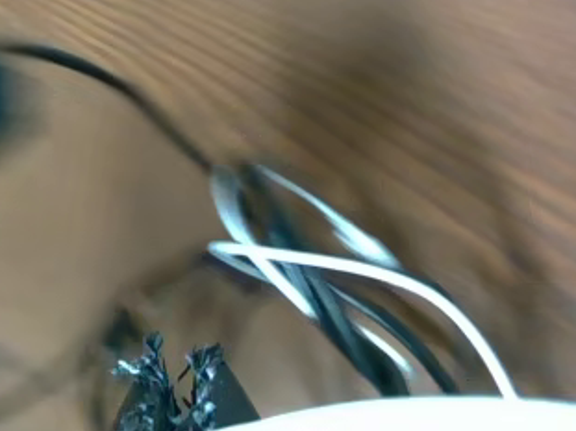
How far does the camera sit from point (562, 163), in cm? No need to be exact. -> 29cm.
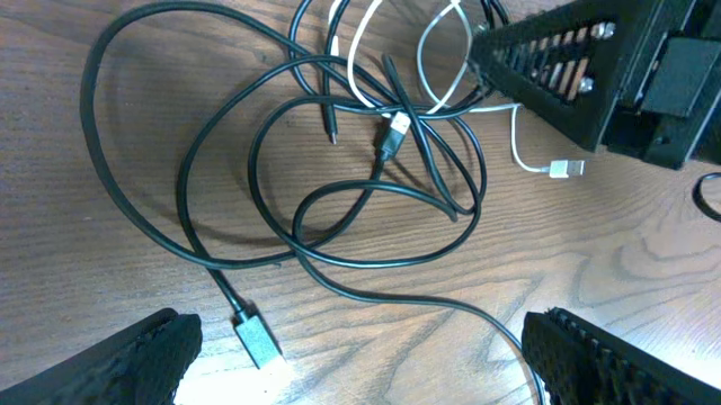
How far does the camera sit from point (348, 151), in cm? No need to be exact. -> 25cm.
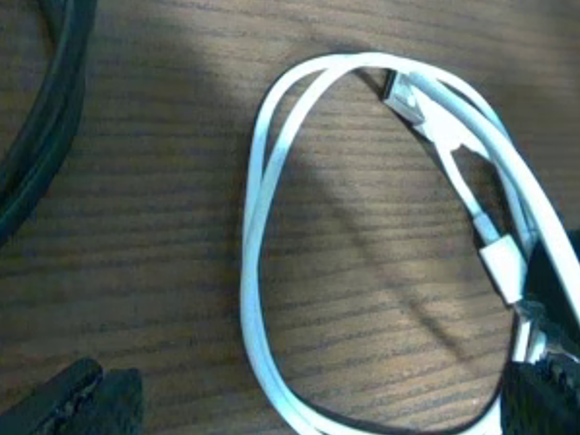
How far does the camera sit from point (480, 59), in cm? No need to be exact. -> 19cm.
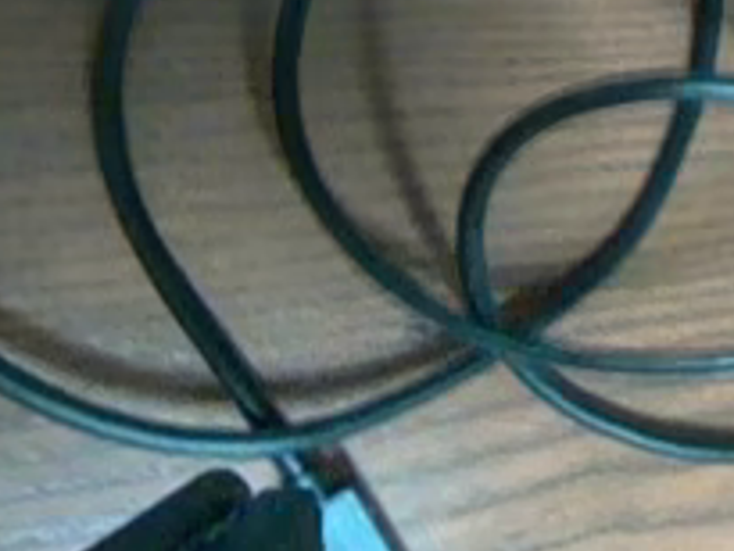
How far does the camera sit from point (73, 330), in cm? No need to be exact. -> 21cm.
